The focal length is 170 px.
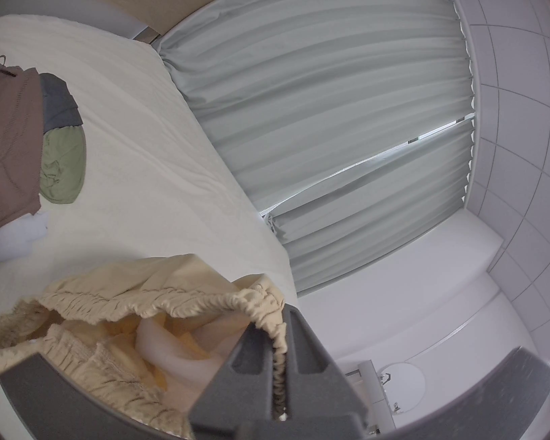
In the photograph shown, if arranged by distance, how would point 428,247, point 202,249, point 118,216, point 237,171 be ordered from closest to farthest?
point 118,216 → point 202,249 → point 237,171 → point 428,247

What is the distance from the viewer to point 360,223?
5.329ft

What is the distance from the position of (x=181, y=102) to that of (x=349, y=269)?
2.25 meters

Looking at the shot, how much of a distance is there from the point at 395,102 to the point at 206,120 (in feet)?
4.46

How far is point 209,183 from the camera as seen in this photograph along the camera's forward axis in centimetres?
76.5

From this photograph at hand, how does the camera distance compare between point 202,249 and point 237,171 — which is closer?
point 202,249

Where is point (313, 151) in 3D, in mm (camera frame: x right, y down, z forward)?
(272, -484, 1177)

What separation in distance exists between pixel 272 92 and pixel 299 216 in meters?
0.96

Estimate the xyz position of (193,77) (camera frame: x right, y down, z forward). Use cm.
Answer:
(-48.7, -84.2, 79.4)

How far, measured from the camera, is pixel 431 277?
1582 mm

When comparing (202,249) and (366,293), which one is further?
(366,293)

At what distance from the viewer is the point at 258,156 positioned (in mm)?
1166

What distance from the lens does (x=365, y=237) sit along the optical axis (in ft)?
5.66

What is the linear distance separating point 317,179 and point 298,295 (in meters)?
1.54

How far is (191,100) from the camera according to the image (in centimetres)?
85.9

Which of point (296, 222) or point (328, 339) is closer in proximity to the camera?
point (296, 222)

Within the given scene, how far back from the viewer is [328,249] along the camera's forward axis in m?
1.78

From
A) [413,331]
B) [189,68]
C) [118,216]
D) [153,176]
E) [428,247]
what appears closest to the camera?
[118,216]

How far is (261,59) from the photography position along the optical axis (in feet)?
2.59

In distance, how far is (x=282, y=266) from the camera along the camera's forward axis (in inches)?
52.95

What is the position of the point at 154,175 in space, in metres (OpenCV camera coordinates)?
(-0.341, -0.124, 0.424)

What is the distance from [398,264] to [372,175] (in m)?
1.28

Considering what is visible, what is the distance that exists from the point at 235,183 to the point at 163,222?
2.627 ft
